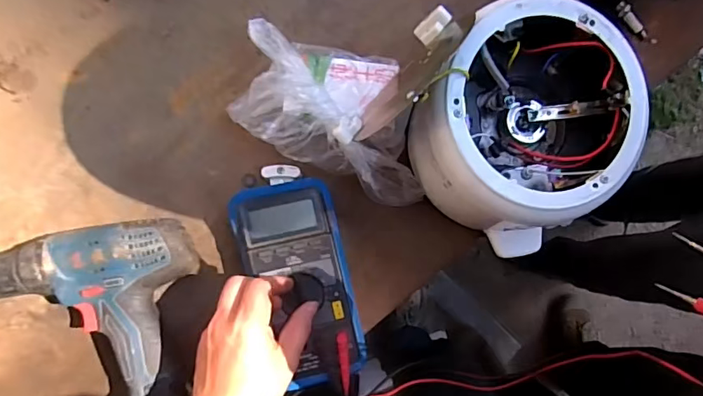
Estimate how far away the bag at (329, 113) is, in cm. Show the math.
Edge pixels: (229, 116), (414, 178)
True size ≈ 18.7 cm
Size in the image = √((414 − 229)² + (178 − 116)²) = 195 px
Focal length ≈ 500 px
Depth = focal length × true size / size in the image = 500 × 18.7 / 195 = 47.9 cm
